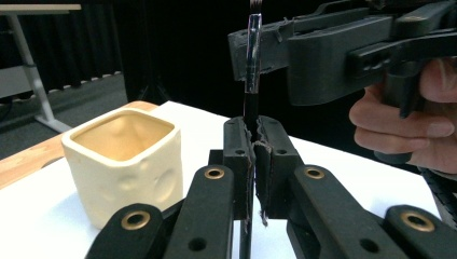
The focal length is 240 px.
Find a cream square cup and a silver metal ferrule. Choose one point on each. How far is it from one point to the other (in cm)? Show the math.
Cream square cup: at (123, 148), depth ≈ 26.9 cm
Silver metal ferrule: at (252, 55), depth ≈ 9.8 cm
Offset in the image plane ≈ 14.1 cm
Depth offset = 26.9 - 9.8 = 17.1 cm
Distance = sqrt(offset in the image plane^2 + depth offset^2) = sqrt(14.1^2 + 17.1^2) = 22.2 cm
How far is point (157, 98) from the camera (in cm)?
141.5
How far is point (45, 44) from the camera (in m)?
1.815
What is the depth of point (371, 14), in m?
0.141
